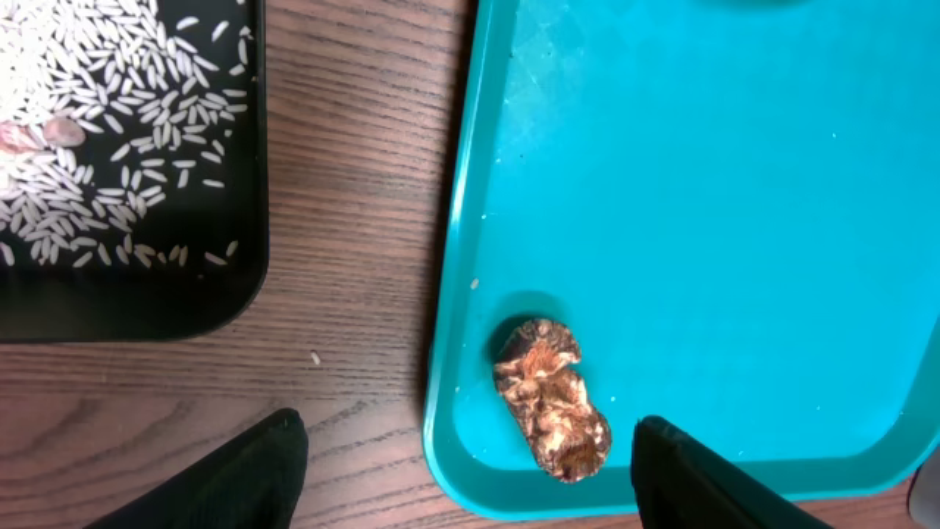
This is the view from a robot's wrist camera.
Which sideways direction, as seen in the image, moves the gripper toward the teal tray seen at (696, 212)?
right
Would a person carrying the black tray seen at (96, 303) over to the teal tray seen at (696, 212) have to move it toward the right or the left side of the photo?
right
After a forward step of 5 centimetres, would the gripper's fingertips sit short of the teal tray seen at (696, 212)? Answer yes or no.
yes
